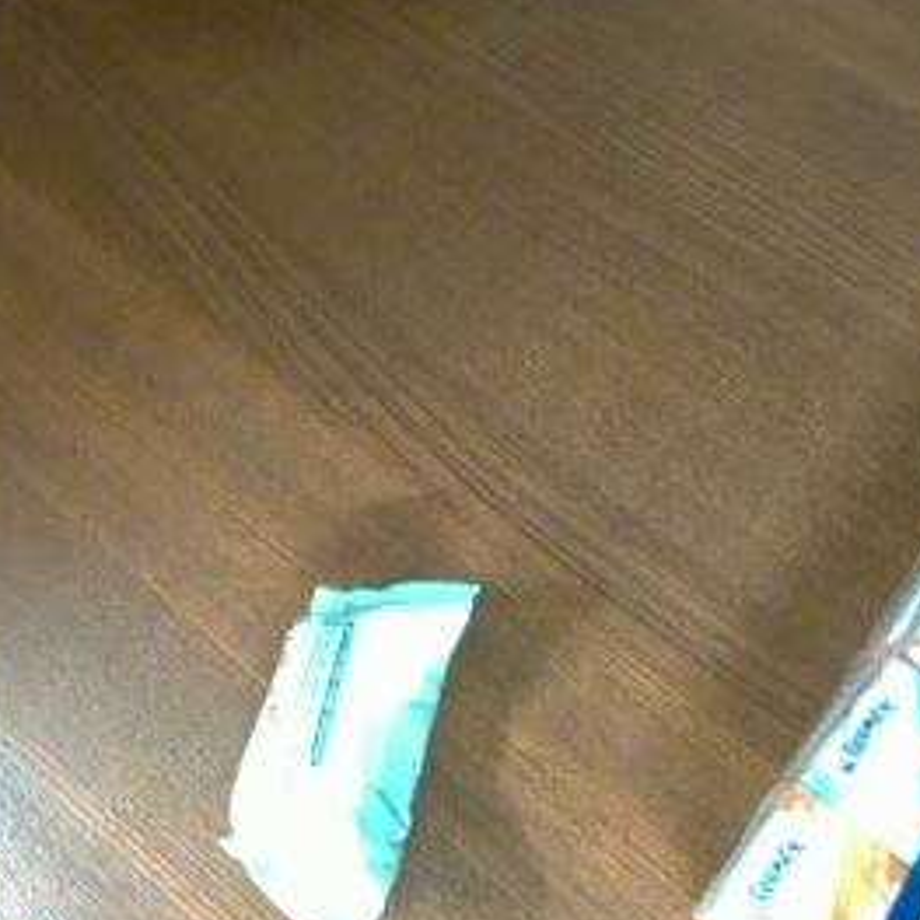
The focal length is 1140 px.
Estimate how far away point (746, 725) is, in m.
0.423
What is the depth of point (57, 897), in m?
0.417
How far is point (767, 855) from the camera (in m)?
0.356
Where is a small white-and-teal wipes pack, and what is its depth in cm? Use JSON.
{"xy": [337, 743], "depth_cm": 38.8}
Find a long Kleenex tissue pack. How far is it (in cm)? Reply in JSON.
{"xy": [858, 897], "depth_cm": 34.6}
